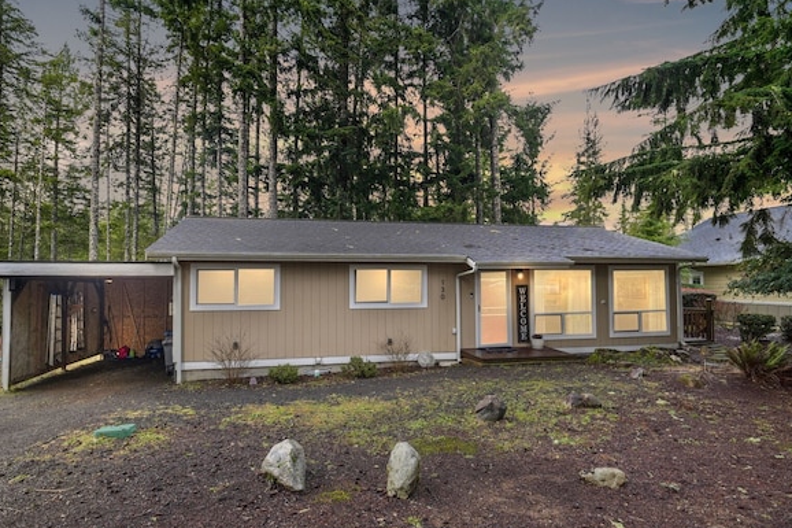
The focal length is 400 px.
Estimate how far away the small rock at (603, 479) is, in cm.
322.1
